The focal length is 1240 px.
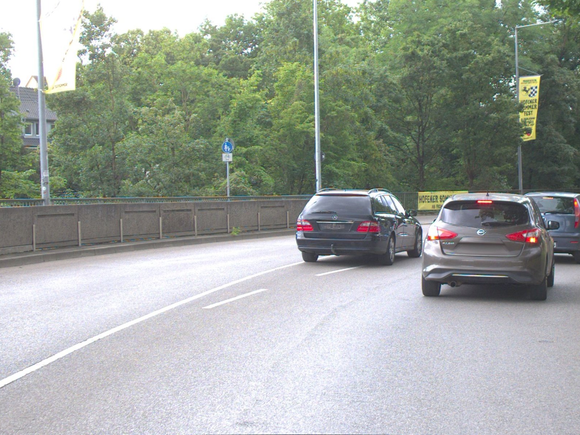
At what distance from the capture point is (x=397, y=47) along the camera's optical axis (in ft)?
243

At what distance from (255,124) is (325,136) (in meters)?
3.07

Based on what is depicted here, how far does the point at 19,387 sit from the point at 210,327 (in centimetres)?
447

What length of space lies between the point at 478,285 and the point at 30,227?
9810 millimetres

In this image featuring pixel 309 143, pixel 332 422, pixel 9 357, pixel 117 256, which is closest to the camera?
pixel 332 422

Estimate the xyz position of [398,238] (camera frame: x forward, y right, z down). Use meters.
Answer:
(24.08, 2.09, 0.41)

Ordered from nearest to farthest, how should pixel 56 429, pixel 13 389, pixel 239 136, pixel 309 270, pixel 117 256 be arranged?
pixel 56 429 → pixel 13 389 → pixel 309 270 → pixel 117 256 → pixel 239 136

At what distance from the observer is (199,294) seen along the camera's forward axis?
58.0ft

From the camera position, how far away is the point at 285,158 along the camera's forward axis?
5636cm

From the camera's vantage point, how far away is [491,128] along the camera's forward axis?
66.8 metres

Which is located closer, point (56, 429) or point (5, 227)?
point (56, 429)

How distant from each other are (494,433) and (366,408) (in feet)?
3.51

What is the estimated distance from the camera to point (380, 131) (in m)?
60.6

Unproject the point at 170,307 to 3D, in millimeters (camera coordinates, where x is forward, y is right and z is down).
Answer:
(15942, -1536, 1149)

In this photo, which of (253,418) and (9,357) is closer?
(253,418)

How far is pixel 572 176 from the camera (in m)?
76.3

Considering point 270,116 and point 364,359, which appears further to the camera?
point 270,116

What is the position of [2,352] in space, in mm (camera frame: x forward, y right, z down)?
(11465, -2652, 1236)

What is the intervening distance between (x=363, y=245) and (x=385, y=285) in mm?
3234

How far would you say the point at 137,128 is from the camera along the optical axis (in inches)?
2114

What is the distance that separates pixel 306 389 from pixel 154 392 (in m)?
1.19

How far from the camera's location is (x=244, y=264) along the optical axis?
79.1 ft

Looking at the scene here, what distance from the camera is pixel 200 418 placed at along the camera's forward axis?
8.40 m
